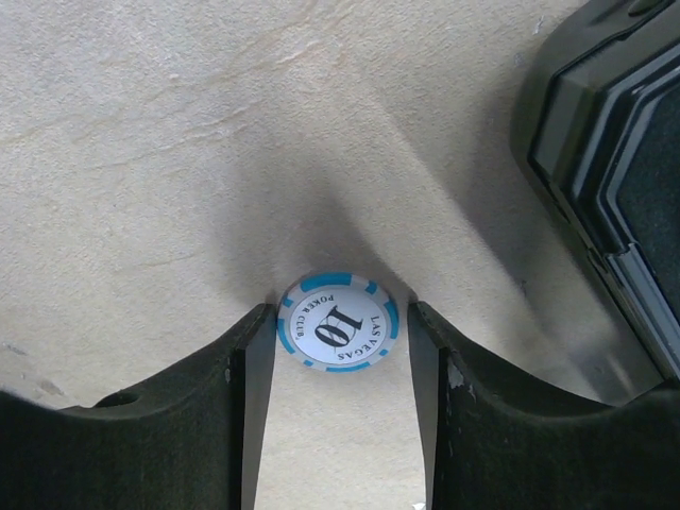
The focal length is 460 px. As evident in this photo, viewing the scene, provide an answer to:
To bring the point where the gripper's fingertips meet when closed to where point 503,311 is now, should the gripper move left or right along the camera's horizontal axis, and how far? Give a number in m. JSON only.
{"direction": "right", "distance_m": 0.052}

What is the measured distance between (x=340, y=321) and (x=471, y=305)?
0.042 m

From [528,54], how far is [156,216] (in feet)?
0.350

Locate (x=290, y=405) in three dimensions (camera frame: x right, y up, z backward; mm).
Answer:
(-19, -57, -174)

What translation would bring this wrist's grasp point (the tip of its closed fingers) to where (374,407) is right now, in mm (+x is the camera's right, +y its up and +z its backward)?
(13, -40, -24)

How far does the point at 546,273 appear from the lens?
14.1 cm

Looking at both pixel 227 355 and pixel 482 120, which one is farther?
pixel 482 120

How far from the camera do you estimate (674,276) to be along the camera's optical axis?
81 mm

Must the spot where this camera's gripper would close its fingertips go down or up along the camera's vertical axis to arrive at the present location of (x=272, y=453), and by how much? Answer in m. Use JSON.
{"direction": "down", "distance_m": 0.064}

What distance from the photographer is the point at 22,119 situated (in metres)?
0.120

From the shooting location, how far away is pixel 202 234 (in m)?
0.136

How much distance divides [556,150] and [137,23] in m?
0.096

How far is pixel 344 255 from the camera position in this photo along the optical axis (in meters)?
0.139

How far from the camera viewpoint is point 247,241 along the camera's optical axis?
0.450 feet

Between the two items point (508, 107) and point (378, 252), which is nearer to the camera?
point (508, 107)

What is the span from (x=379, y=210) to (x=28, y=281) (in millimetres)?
113

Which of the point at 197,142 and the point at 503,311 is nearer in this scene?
the point at 197,142

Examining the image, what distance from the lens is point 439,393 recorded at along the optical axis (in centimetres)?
9.4

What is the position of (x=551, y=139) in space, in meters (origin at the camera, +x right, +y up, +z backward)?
(0.037, 0.020, -0.080)

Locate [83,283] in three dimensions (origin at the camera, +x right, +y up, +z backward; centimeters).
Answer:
(-8.1, -0.9, -14.6)

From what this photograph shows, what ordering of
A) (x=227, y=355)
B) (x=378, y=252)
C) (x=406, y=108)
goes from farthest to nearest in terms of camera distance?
(x=378, y=252) → (x=406, y=108) → (x=227, y=355)

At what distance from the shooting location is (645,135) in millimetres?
67

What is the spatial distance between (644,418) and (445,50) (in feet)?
0.313

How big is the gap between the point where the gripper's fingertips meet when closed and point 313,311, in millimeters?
10

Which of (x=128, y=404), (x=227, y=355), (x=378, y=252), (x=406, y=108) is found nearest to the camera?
(x=128, y=404)

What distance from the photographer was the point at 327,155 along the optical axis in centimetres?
12.3

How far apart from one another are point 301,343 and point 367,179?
0.194 feet
